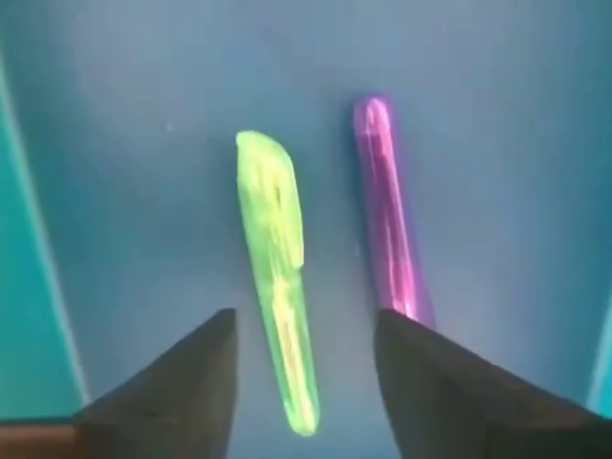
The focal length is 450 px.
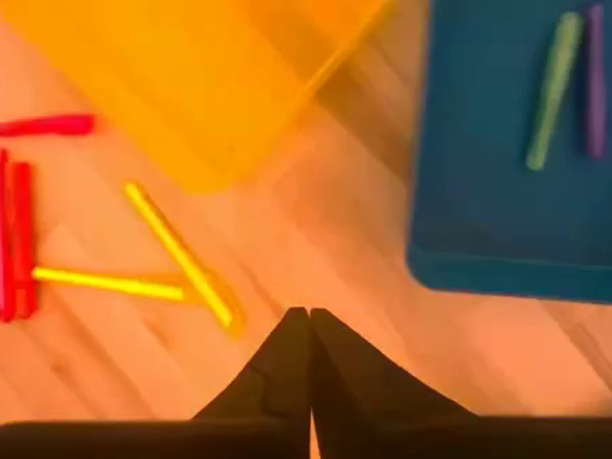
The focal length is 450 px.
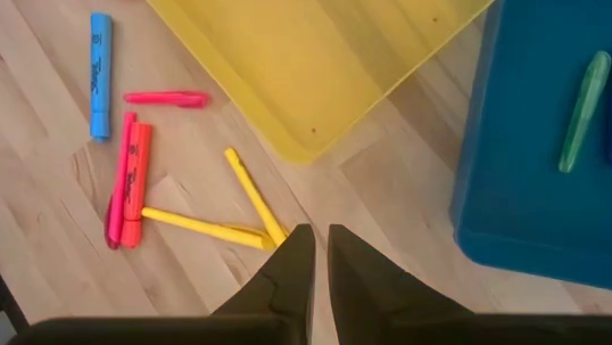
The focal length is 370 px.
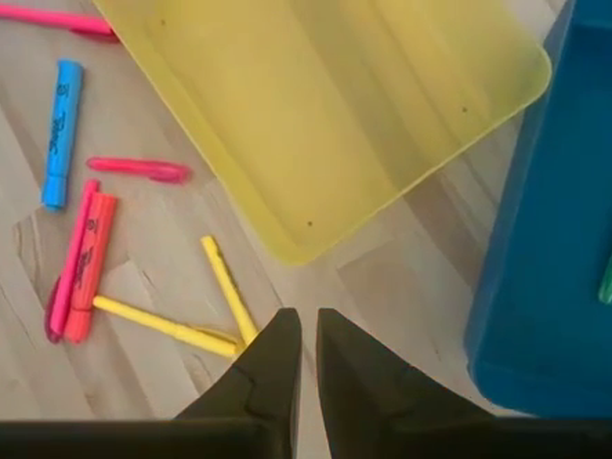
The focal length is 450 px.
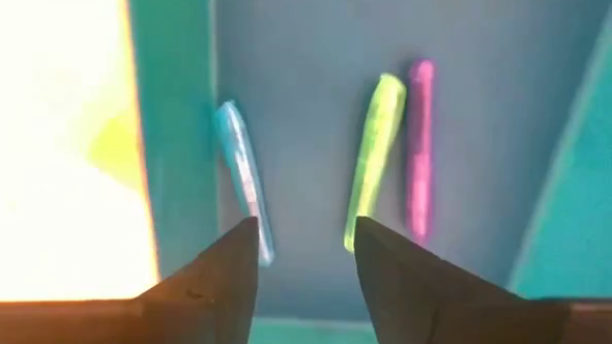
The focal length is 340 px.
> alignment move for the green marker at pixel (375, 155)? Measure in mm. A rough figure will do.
right by 35 mm, up by 9 mm
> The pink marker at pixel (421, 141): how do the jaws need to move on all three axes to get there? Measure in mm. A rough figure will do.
right by 57 mm, up by 15 mm, forward by 55 mm
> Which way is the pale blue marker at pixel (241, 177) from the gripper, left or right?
left
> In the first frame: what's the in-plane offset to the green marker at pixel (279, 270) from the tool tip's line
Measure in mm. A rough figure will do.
left by 7 mm, up by 9 mm
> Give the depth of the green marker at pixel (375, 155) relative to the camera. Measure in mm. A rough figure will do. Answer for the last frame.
155 mm
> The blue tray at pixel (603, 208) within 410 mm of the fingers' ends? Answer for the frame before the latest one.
yes
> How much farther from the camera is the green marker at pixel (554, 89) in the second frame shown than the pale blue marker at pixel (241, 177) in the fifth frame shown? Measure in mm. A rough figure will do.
97 mm
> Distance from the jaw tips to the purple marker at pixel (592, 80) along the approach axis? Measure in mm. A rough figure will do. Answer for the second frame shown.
185 mm
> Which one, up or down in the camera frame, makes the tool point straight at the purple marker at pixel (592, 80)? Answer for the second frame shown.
up
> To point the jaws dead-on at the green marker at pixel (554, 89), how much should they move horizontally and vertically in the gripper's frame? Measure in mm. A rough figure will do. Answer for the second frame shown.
right by 161 mm, up by 53 mm
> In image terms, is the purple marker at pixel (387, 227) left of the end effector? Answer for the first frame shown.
no
